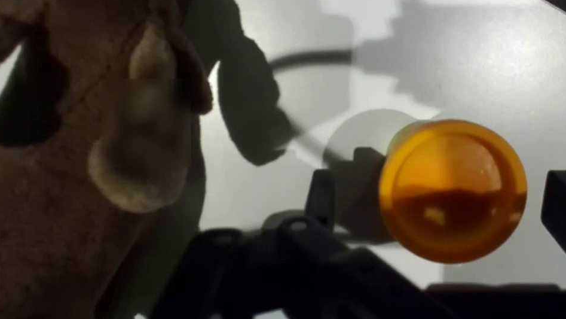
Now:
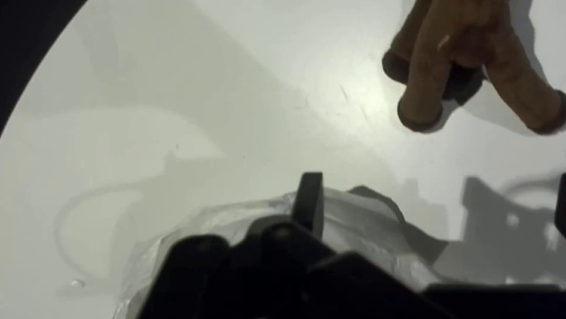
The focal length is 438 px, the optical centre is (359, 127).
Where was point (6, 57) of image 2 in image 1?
out of view
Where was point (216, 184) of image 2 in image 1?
out of view
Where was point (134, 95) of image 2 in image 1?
out of view
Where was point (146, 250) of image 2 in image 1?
out of view
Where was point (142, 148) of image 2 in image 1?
out of view
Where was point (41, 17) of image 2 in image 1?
out of view
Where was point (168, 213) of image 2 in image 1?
out of view
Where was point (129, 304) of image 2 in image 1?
out of view
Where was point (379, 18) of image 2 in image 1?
out of view
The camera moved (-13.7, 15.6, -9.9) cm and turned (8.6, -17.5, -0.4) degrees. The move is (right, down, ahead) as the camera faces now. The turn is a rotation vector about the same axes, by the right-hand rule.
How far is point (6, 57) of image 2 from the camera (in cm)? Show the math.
In image 1: out of view, so can't triangulate
Estimated depth: about 43.6 cm
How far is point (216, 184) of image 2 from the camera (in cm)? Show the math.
In image 1: out of view, so can't triangulate
Estimated depth: about 37.7 cm
